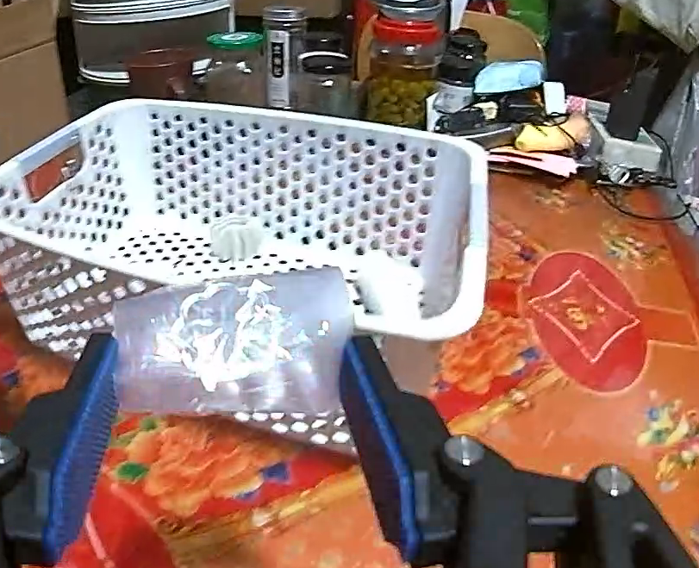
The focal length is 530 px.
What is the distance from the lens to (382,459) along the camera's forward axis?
0.090 metres

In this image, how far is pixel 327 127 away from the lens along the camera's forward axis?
384 mm

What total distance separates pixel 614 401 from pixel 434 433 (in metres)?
0.318

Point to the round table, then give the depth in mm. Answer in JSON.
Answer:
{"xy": [622, 392], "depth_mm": 354}

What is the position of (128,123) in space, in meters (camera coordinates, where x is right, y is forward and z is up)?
(-0.184, 0.403, 0.134)

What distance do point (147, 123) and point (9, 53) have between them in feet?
0.852

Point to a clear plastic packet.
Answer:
[227,340]

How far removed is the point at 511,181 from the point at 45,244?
508mm

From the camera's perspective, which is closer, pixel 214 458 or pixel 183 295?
pixel 183 295

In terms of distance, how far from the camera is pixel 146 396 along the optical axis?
4.46 inches

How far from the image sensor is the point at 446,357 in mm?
375

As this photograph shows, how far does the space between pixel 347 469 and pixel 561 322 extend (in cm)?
21.8

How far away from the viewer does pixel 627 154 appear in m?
0.641

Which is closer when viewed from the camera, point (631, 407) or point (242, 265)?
point (631, 407)

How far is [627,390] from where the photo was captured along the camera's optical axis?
0.354 m

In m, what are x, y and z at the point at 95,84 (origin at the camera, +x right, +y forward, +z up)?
(-0.357, 0.653, 0.283)

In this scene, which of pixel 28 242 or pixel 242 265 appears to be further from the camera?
pixel 242 265

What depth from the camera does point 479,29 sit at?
3.225 ft

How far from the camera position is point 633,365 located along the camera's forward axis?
0.374m
